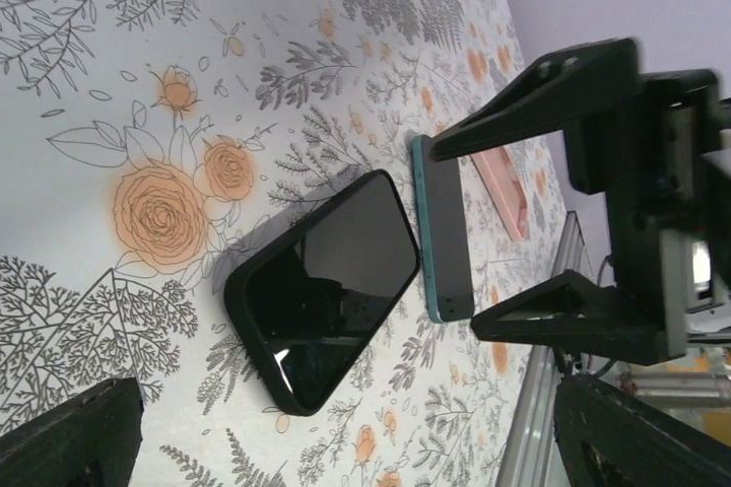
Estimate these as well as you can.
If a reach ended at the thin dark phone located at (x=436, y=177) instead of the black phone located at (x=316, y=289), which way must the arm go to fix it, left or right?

left

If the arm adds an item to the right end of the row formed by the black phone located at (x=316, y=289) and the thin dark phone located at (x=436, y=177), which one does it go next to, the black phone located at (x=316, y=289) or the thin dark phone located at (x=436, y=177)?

the thin dark phone

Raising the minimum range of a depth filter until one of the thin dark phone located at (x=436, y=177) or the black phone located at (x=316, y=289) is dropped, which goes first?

the black phone

